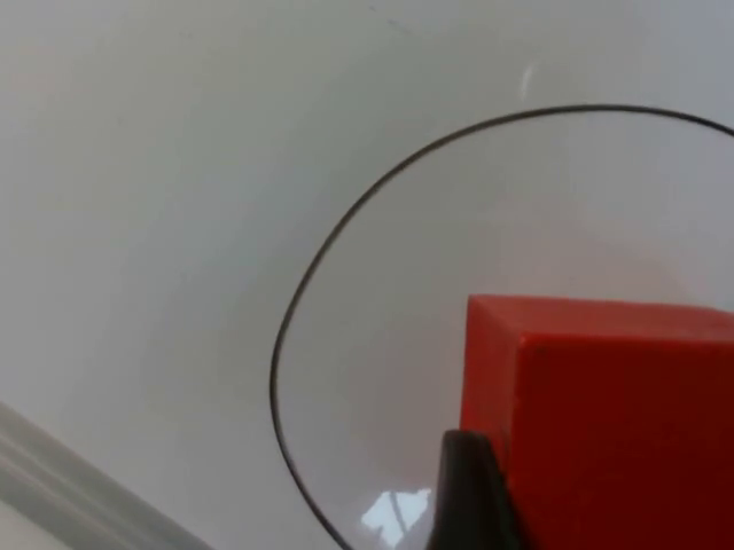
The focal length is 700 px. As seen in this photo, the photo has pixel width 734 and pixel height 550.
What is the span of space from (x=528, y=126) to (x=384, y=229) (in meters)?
0.036

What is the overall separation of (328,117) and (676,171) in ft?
0.239

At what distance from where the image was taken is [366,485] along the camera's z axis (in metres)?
0.149

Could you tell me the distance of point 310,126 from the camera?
14.6cm

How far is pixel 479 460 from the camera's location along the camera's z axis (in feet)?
0.338

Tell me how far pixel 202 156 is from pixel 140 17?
0.031 metres

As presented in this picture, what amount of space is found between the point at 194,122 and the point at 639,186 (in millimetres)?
93

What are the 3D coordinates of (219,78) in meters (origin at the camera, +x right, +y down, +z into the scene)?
(-0.030, -0.045, 0.146)

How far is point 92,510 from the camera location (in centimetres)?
15.1

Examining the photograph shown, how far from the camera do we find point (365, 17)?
145 mm

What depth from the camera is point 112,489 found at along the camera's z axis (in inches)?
5.91

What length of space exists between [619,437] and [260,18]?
0.108 m

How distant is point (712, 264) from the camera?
147mm

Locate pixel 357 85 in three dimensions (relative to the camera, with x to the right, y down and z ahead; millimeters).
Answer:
(-2, -44, 146)

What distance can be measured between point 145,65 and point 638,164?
10.4 centimetres

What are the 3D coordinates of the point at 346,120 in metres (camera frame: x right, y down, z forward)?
(-0.004, -0.036, 0.146)

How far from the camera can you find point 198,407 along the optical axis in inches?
5.86

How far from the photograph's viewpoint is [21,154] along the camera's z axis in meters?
0.147
